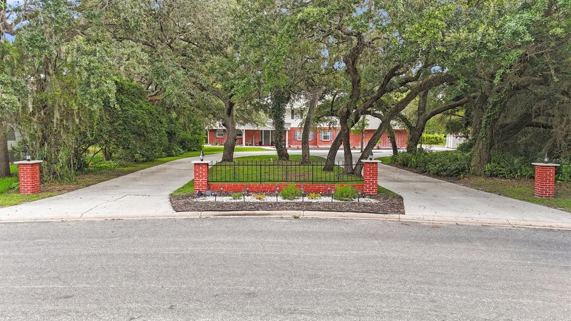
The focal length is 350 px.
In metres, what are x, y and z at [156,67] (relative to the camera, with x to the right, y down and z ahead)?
(-4.81, -3.48, 13.13)

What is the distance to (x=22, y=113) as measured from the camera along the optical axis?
36.0 ft

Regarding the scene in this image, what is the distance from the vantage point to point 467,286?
4.39 metres

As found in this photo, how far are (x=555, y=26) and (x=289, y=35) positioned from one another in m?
6.62

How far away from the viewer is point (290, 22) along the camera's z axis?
9.78m

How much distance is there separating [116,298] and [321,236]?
3.70 meters

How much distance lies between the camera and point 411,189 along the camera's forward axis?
12.1 m

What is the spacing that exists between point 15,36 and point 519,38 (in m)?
15.2

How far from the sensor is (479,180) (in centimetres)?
1419

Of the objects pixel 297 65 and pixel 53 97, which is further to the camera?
pixel 297 65

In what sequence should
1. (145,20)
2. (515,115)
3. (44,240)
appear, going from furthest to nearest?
(515,115) > (145,20) > (44,240)

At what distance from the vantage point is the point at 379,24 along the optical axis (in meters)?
9.55

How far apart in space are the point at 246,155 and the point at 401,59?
20.5 metres

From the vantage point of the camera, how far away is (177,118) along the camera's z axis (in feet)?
87.2

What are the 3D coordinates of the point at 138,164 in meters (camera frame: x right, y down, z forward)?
(-9.04, 0.26, 21.50)

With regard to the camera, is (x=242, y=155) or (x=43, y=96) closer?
(x=43, y=96)

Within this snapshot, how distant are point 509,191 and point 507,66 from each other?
482 centimetres

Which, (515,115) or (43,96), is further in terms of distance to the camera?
(515,115)

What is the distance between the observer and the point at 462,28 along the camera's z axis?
8.42 m

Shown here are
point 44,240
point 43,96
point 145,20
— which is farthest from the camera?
point 145,20

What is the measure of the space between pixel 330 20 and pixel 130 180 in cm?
958

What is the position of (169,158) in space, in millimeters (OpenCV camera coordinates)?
(-9200, -154, 27766)

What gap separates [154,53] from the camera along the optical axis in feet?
45.0
